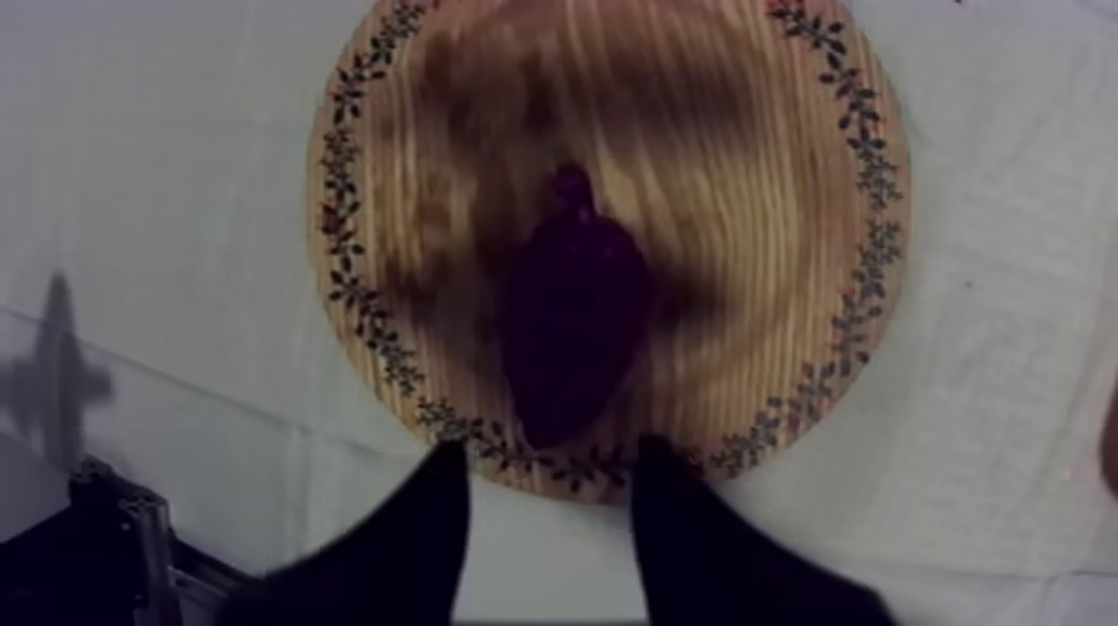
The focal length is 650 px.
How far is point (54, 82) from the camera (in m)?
0.348
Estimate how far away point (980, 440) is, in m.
0.296
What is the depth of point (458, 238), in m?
0.319
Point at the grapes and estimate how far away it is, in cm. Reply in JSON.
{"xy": [574, 325], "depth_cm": 27.0}
